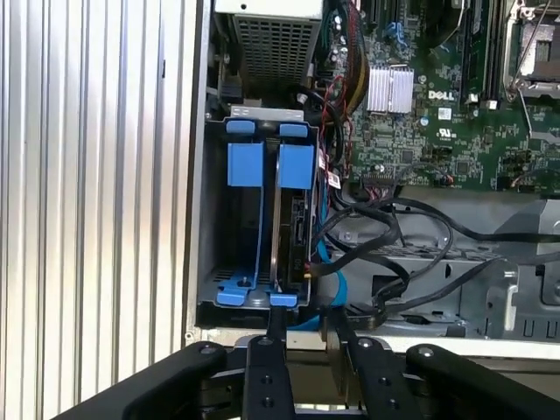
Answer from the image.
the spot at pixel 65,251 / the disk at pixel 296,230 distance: 0.273 m.
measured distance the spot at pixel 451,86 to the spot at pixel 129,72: 0.328 m.
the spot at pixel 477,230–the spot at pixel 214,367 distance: 0.349 m.
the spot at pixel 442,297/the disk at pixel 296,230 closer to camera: The disk at pixel 296,230.
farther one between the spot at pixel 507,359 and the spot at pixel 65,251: The spot at pixel 65,251.
